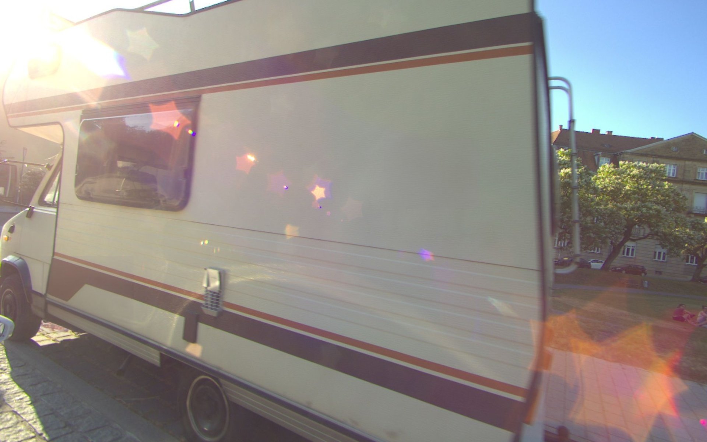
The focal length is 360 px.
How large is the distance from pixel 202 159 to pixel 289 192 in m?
0.71

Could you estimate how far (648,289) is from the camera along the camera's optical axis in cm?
3330

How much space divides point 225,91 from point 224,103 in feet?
0.22

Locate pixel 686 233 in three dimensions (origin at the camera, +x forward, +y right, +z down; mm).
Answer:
(31184, 28466, 232)

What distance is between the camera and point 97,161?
2.80 metres

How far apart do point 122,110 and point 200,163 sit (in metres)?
0.83

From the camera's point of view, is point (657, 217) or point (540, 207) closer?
point (540, 207)

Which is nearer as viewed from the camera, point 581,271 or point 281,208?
point 281,208

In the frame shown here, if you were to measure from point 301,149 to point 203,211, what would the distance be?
2.52 feet

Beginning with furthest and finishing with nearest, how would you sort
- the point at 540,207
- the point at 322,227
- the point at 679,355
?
the point at 679,355, the point at 322,227, the point at 540,207

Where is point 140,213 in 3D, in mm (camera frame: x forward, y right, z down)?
(2323, -1373, -106)

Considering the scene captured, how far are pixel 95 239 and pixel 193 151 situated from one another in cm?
114

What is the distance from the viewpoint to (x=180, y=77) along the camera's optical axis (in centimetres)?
215

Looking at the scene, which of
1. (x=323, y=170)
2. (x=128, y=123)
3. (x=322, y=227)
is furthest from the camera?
(x=128, y=123)

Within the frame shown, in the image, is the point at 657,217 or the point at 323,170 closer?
the point at 323,170

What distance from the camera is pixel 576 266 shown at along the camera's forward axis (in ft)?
9.48

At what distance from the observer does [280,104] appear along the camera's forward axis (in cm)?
178

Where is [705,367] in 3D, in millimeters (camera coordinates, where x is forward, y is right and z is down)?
(4925, 4745, 1777)

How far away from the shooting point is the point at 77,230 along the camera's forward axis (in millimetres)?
2708

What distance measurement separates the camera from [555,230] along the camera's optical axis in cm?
116

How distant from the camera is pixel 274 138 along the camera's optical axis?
5.93 feet

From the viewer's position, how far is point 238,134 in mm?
1927

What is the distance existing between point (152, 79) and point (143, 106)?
178 mm
